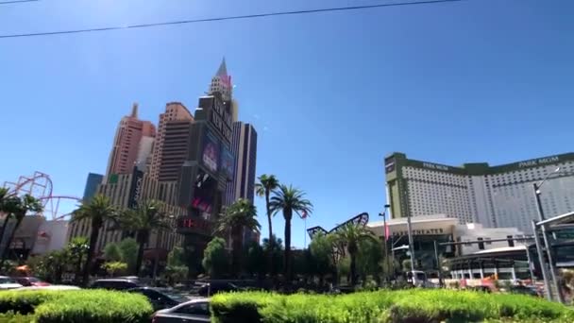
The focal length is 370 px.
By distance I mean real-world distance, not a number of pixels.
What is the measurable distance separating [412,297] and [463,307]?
0.97m

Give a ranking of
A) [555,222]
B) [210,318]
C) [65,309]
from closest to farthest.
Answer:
[65,309] < [210,318] < [555,222]

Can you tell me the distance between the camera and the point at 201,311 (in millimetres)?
12539

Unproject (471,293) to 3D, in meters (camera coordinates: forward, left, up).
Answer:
(8.80, -4.40, -3.14)

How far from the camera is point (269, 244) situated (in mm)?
56469

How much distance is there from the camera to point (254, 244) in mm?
60094

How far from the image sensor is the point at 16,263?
7119cm

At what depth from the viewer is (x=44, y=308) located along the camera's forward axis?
9.95 meters

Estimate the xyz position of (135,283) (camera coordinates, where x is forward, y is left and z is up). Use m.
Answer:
(23.73, 9.73, -7.85)

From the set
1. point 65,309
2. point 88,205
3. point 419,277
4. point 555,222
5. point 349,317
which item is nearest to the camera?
point 349,317

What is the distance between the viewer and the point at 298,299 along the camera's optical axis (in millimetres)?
8555

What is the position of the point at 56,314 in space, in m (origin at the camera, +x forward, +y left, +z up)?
(9.68, 6.05, -4.02)

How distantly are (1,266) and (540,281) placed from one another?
87182 millimetres

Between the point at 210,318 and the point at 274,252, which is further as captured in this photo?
the point at 274,252

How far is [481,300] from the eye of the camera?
817 cm

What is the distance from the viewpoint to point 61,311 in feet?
31.8

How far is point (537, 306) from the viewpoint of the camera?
28.2 ft

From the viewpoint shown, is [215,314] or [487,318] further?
[215,314]

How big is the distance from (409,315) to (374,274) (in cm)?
5664

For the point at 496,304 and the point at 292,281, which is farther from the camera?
the point at 292,281

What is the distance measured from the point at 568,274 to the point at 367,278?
30.7 metres

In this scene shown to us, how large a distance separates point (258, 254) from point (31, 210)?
39.1 metres

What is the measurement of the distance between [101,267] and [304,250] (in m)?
39.7
